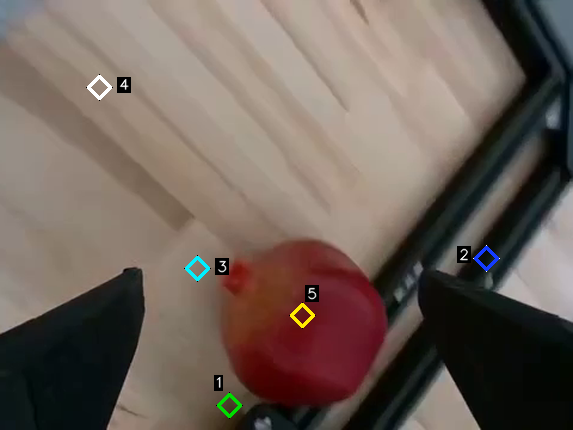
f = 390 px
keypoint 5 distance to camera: 7 inches
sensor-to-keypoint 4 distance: 7 inches
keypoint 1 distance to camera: 9 inches
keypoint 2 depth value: 11 inches
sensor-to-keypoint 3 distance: 8 inches
